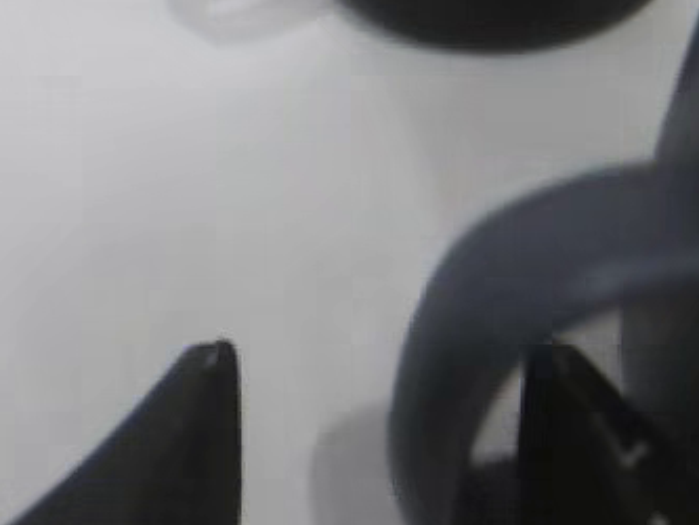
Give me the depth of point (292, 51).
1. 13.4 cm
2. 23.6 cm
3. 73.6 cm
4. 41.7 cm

2

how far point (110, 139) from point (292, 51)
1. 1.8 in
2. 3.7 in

1

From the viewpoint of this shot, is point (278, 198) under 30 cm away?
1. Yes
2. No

1

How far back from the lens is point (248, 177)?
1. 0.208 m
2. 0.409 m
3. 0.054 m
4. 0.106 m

1

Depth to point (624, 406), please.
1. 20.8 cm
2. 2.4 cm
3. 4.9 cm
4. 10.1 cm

4

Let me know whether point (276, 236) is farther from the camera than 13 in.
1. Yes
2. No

2

